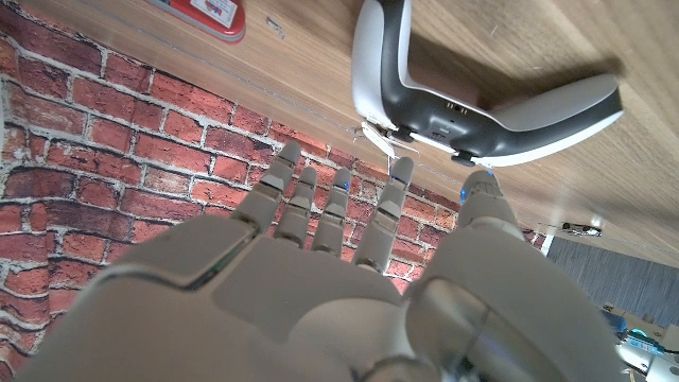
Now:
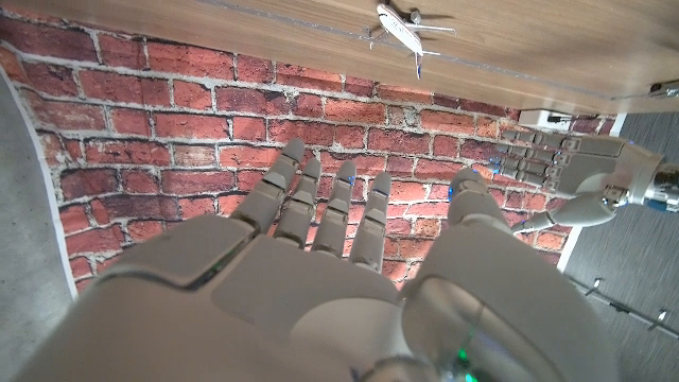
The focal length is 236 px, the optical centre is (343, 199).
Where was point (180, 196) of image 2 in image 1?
[137, 218]
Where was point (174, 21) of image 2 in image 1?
[188, 70]
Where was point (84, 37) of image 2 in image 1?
[94, 52]
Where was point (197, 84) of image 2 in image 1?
[192, 119]
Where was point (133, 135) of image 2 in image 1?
[108, 147]
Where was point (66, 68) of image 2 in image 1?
[63, 72]
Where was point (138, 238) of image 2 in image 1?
[71, 251]
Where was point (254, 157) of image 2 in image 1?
[227, 196]
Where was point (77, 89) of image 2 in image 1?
[67, 93]
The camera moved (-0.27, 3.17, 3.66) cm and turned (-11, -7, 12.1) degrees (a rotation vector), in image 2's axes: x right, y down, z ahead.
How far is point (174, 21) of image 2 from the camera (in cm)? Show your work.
In image 1: (188, 70)
Lens distortion: small, but non-square pixels can throw off triangulation
Depth by eye ~ 41.9 cm
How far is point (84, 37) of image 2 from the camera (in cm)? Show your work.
In image 1: (94, 52)
Lens distortion: small, but non-square pixels can throw off triangulation
Depth by eye ~ 51.4 cm
